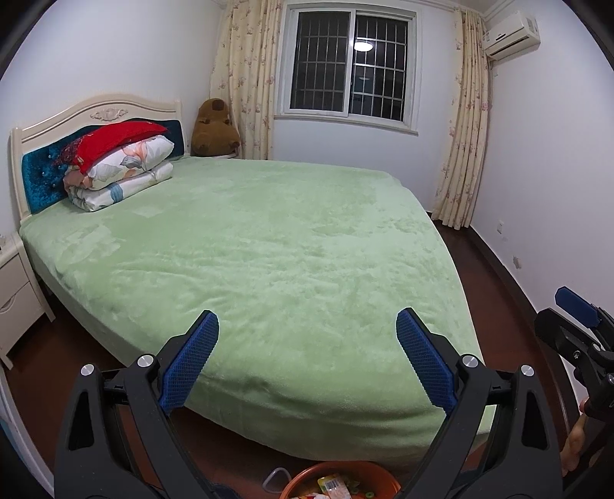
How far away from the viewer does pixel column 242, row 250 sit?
about 54.4 cm

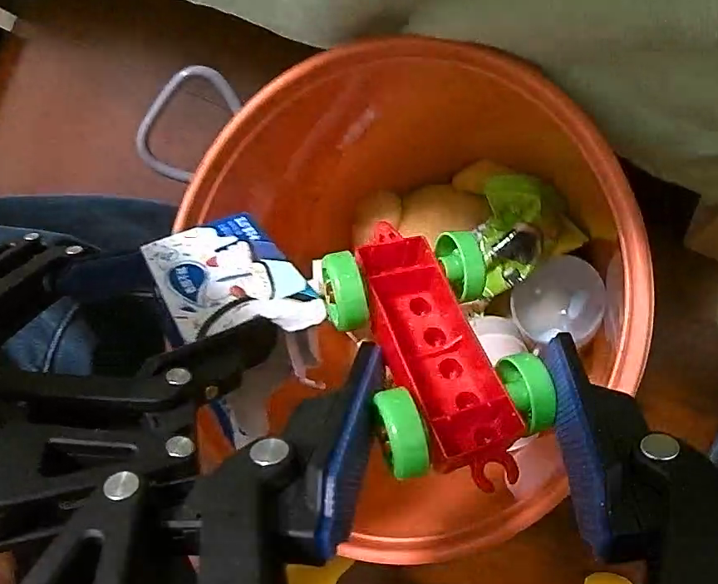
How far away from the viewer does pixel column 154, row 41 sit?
about 79.5 cm

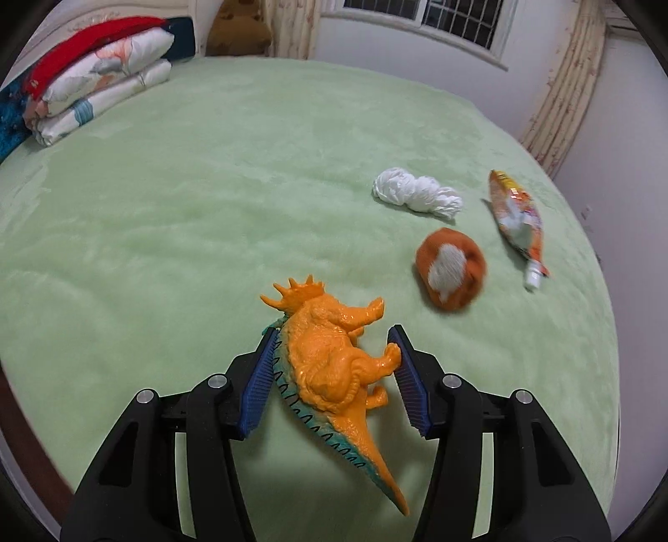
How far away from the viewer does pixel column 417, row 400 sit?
about 7.5 cm

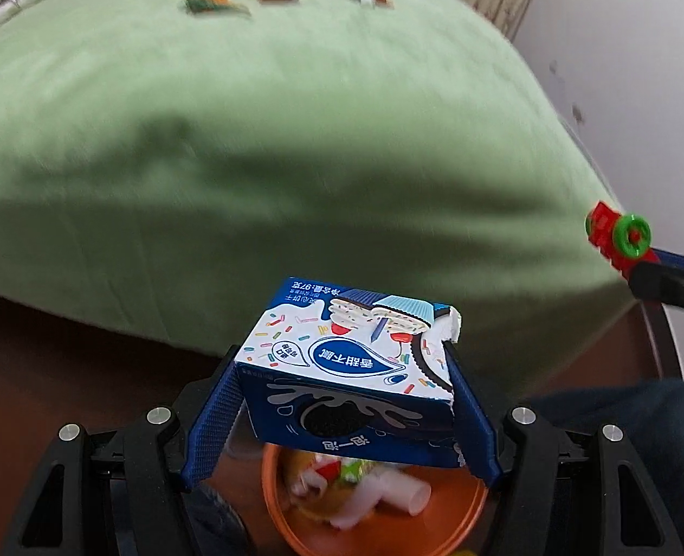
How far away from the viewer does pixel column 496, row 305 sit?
about 21.7 cm

